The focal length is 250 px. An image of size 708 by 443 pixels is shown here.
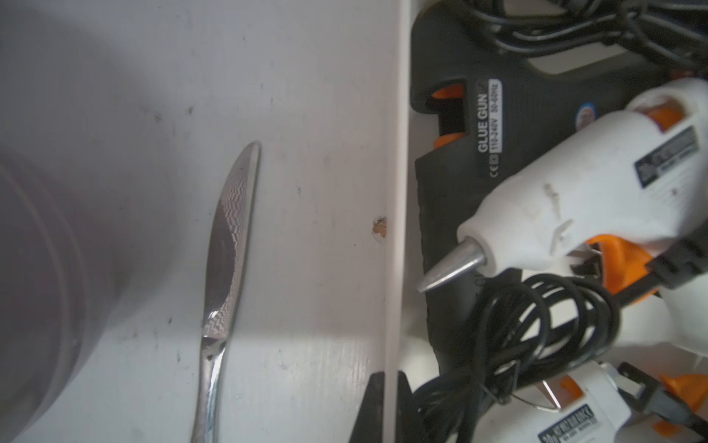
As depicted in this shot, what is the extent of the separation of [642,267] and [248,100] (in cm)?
18.5

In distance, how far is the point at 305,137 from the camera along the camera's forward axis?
0.411 ft

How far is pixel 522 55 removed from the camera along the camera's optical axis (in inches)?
4.06

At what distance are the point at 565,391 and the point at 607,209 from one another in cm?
7.5

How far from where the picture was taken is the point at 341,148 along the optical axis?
12.7 centimetres

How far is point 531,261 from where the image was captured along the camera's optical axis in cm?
8.5

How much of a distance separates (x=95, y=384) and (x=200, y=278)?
0.072 meters

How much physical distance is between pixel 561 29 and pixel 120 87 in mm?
198

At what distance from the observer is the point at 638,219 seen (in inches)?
3.45

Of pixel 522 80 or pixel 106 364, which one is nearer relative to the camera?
pixel 522 80

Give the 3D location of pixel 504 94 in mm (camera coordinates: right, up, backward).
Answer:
(54, 53, -100)

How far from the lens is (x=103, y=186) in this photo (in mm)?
118

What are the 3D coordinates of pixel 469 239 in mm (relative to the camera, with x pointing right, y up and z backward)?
(36, -2, -89)

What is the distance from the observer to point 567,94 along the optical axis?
0.100 meters

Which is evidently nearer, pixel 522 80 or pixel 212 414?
pixel 522 80

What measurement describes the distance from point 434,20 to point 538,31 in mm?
43

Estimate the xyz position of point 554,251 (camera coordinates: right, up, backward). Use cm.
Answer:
(6.3, -0.6, -8.5)

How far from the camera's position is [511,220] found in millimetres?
83

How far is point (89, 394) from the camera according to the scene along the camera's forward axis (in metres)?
0.125

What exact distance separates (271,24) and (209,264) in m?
0.115
